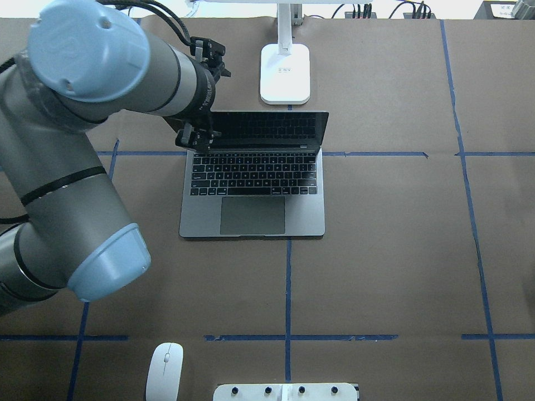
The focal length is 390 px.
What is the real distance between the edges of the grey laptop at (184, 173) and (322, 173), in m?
0.31
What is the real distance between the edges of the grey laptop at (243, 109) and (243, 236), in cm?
29.7
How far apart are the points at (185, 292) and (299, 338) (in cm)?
24.6
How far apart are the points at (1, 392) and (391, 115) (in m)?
0.97
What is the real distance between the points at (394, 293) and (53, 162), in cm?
64.8
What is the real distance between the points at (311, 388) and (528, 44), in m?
1.00
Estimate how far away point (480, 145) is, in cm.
90.4
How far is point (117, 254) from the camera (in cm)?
35.1
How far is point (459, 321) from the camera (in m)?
0.77
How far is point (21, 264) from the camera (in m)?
0.35
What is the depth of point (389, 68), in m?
0.99
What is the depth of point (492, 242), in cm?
82.6
